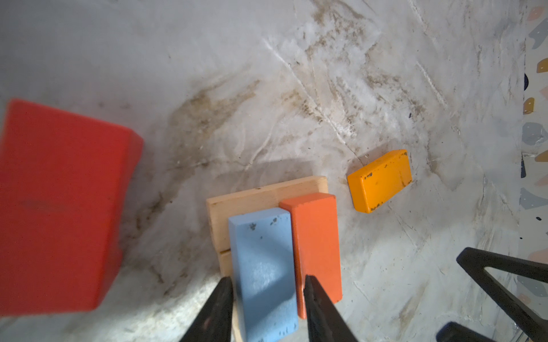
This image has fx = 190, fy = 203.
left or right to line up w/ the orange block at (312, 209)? right
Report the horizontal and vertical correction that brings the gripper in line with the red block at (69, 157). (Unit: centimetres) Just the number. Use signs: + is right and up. -6.3, 6.6
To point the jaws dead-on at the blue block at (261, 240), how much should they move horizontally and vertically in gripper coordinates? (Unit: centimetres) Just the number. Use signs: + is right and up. -0.4, 2.2
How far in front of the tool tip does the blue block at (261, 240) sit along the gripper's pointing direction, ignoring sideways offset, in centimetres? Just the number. 0.9
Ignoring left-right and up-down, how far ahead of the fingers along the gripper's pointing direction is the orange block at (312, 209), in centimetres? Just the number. 2.5
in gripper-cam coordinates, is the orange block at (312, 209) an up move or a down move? up
